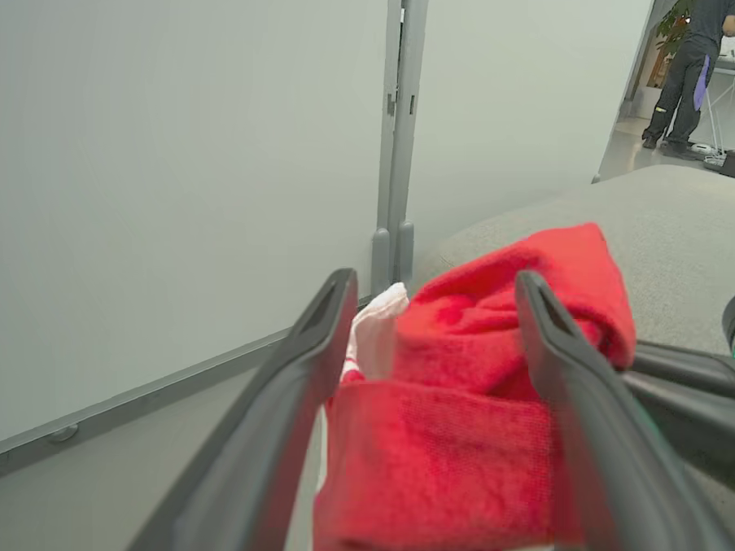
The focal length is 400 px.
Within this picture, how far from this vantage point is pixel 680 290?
0.42 metres

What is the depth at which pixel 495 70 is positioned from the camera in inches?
31.76

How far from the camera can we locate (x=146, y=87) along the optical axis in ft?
1.59

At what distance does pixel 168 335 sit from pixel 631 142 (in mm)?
3933

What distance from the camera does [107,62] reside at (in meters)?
0.45

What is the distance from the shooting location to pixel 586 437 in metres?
0.06

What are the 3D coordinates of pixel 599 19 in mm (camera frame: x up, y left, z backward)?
(689, -616, -944)

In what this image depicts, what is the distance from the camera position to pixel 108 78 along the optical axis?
46.1cm

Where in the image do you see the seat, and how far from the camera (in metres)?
[718,224], 0.591 metres

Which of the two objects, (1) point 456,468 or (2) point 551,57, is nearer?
(1) point 456,468

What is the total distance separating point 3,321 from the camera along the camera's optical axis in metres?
0.51

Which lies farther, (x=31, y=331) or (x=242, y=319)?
(x=242, y=319)

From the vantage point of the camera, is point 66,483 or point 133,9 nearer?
point 133,9

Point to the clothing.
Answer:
[473, 435]

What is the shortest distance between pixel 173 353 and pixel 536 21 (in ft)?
3.21

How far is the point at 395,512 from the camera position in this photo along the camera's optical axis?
0.09m

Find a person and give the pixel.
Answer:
[697,54]

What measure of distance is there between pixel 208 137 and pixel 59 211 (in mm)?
190

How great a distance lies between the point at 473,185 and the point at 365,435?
915mm

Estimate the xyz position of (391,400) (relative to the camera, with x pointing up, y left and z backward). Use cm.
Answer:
(-3.0, -0.6, -9.7)
